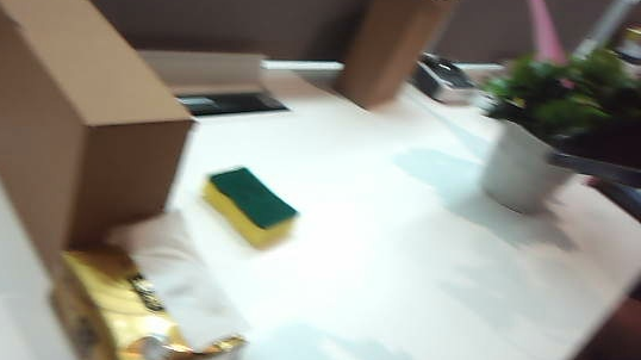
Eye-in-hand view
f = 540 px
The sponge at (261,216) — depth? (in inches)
24.2 inches
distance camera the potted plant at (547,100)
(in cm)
87.3 centimeters
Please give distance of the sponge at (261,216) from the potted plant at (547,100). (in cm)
55.2 centimeters
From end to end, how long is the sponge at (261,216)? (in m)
0.109 meters
